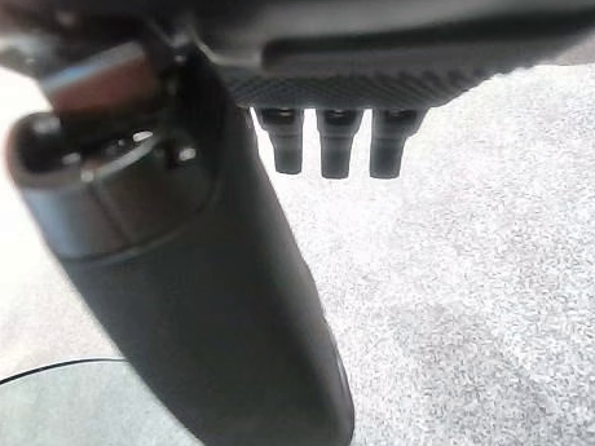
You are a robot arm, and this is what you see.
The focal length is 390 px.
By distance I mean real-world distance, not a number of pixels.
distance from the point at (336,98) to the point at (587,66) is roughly 26 in
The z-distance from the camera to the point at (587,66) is 22 in.
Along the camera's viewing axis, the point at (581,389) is 16 in out.
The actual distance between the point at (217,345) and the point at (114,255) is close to 1 in.
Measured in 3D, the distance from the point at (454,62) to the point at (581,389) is 18 in.
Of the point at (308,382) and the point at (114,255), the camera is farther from the point at (308,382).
